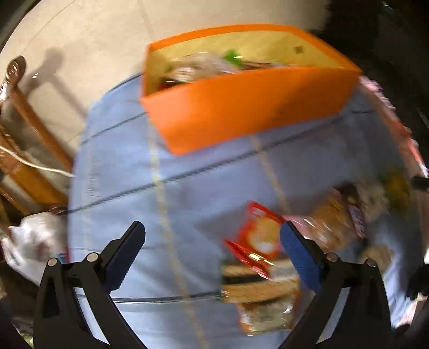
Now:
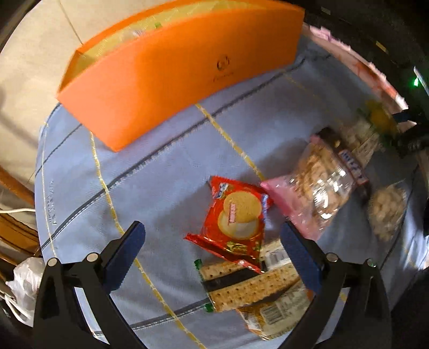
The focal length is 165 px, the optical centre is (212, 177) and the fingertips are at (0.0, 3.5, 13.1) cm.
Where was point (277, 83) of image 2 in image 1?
[321, 132]
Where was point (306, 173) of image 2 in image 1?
[319, 218]
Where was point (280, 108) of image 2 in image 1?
[317, 157]
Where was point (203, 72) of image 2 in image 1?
[264, 114]
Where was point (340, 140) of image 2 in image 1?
[355, 198]
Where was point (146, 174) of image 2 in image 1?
[197, 183]
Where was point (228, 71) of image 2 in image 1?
[283, 115]
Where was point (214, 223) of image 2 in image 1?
[244, 236]
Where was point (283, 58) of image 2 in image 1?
[331, 110]
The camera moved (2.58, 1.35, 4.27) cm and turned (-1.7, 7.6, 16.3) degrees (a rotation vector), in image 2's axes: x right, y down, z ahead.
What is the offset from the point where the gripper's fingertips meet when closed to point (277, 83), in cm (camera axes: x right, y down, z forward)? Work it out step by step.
In image 1: (321, 132)
Lens distortion: too large to triangulate
Depth ≈ 19.6 cm
Right of the camera ≈ 9.2 cm
Down from the camera ≈ -13.5 cm
From the fingertips = (right, down, depth) - fingertips = (9.2, -13.5, 19.6) - (0.0, 3.5, 13.1) = (9.2, -17.0, 6.5) cm
Is that point where the fingertips would close? no
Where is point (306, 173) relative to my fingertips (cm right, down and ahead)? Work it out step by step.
In image 1: (319, 218)
Lens distortion: too large to triangulate
Depth ≈ 13.9 cm
Right of the camera ≈ 9.0 cm
Down from the camera ≈ -0.3 cm
From the fingertips = (right, down, depth) - fingertips = (9.0, -0.3, 13.9) - (0.0, 3.5, 13.1) = (9.0, -3.8, 0.8) cm
Is that point where the fingertips would close? no
